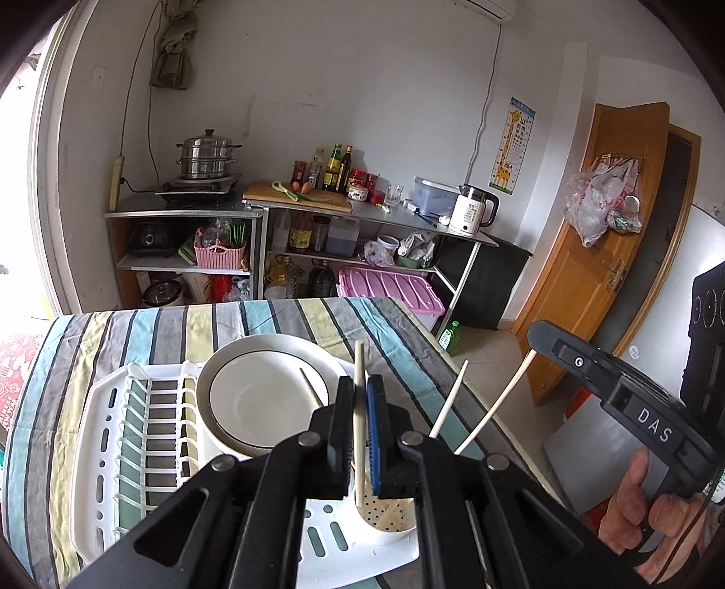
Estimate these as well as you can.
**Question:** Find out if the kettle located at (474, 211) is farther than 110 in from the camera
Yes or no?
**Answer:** no

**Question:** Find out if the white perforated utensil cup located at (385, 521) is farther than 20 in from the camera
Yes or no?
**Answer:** no

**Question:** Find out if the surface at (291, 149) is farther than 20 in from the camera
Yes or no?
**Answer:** yes

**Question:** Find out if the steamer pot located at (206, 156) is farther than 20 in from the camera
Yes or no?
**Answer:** yes

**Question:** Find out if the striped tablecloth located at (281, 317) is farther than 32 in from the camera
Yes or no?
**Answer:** no

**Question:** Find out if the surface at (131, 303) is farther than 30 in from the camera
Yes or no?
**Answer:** yes

